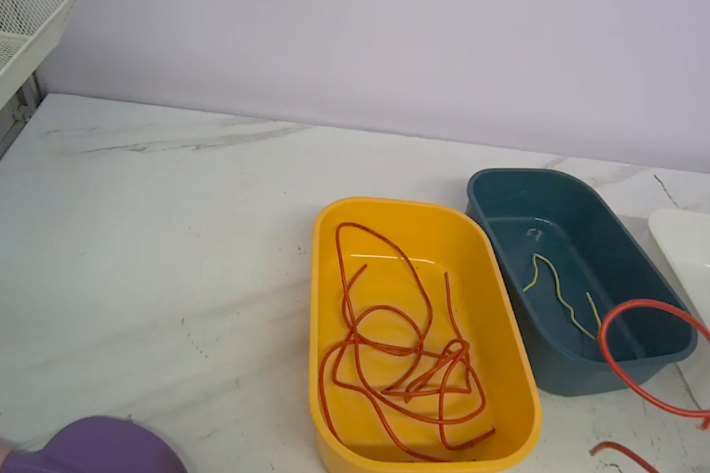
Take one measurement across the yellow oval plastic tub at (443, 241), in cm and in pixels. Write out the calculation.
True size ≈ 17.2 cm
Edge pixels: (310, 345), (522, 345)
Apparent size = 522 - 310 = 212 px
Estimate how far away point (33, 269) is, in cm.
41.4
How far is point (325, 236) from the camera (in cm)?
44.2
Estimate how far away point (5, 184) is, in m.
0.471
